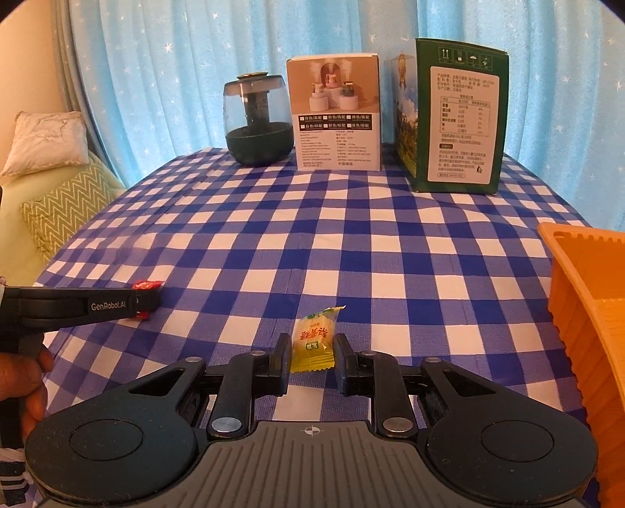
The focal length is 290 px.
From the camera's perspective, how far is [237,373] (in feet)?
0.26

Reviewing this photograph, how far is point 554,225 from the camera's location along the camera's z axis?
175 millimetres

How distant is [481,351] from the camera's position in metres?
0.18

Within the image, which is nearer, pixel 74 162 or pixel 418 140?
pixel 418 140

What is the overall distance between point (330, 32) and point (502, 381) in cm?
79.3

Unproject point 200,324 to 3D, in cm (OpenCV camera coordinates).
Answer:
(-8.9, 4.4, 22.2)

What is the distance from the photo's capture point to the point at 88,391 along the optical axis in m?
0.17

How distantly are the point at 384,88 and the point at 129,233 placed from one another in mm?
480

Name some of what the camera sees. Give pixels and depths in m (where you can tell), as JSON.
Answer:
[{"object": "red candy", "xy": [146, 286]}, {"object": "yellow wrapped candy", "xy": [314, 340], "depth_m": 0.139}, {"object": "white box", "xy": [335, 113], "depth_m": 0.386}, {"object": "green milk carton box", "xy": [453, 117], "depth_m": 0.289}, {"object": "orange plastic basket", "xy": [586, 296]}, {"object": "dark glass humidifier", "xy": [257, 121]}]

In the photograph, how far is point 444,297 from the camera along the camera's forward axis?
0.722ft

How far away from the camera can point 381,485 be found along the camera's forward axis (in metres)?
0.04

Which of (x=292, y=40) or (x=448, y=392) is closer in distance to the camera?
(x=448, y=392)

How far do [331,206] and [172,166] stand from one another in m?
0.45

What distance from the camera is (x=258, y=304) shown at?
23.5 centimetres

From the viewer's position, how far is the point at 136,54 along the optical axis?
718 millimetres

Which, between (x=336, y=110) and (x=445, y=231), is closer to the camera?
(x=445, y=231)

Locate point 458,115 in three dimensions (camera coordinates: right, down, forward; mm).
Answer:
(178, -188, 287)

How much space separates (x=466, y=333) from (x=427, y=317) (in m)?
0.03
